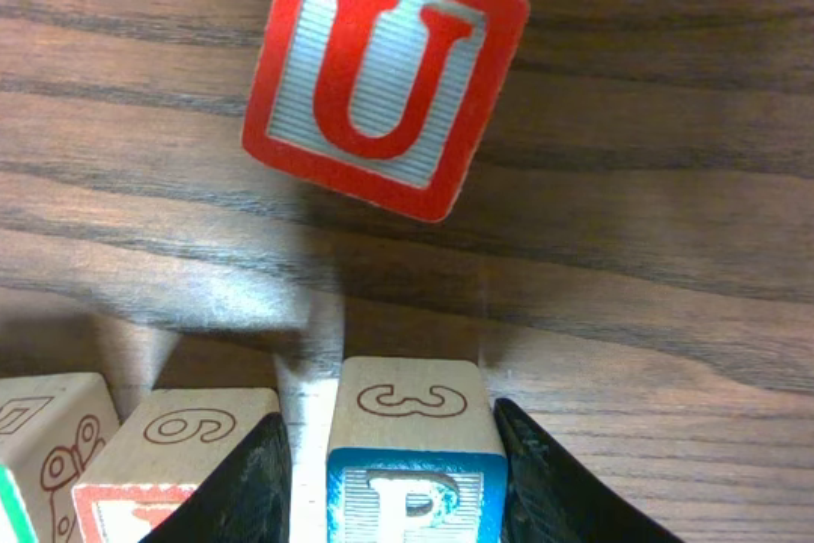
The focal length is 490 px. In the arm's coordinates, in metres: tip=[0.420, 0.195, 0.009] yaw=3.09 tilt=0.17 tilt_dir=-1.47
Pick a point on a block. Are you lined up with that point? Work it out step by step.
Block: pixel (416, 453)
Where the gripper would land: (375, 448)
Gap right in the picture ≈ 0.007 m
Gap up in the picture ≈ 0.010 m
Picture right, in the arm's axes = (cos(yaw), sin(yaw)) = (cos(3.09), sin(3.09)) = (-0.999, 0.052)
Picture up, in the arm's axes = (-sin(yaw), cos(yaw)) = (-0.052, -0.999)
Move = gap right × picture right + gap up × picture up = 0.007 × (-0.999, 0.052) + 0.010 × (-0.052, -0.999) = (-0.008, -0.010) m
Goal = tip + move = (0.420, 0.195) + (-0.008, -0.010) = (0.412, 0.185) m
Distance to move = √((-0.008)² + (-0.010)²) = 0.013 m
Lined up (within 0.02 m)? 0.013 < 0.02, so yes
